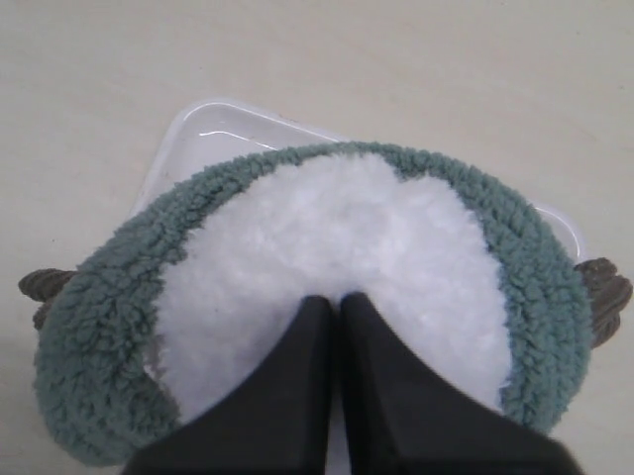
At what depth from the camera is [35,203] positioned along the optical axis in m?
0.30

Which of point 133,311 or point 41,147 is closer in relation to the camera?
point 133,311

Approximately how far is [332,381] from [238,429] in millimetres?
53

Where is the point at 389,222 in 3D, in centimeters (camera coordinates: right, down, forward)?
(1.9, 0.1, 12.9)

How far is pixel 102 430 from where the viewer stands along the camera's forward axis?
0.397 ft

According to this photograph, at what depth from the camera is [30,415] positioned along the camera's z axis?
0.27m

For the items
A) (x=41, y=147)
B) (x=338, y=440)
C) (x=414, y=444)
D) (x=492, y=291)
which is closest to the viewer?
(x=414, y=444)

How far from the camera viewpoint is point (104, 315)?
124 millimetres

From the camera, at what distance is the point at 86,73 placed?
31.9cm

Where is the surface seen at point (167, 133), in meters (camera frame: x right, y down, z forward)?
(-0.093, -0.053, 0.307)

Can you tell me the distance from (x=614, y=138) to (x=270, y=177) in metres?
0.28

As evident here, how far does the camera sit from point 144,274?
0.423 feet

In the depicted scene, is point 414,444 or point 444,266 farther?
point 444,266

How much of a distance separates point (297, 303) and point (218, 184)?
0.04m

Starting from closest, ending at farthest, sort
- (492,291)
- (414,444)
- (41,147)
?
(414,444) → (492,291) → (41,147)

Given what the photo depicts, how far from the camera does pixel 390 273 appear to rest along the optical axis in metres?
0.12

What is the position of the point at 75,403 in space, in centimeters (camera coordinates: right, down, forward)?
(-5.9, 4.5, 12.1)

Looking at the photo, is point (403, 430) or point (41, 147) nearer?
point (403, 430)

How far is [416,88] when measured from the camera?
32.7 cm

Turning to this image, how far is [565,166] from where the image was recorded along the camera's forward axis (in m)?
0.32

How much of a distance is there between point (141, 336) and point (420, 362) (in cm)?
7.4

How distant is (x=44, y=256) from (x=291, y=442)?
28.0 centimetres

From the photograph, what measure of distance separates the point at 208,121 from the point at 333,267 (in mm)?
216
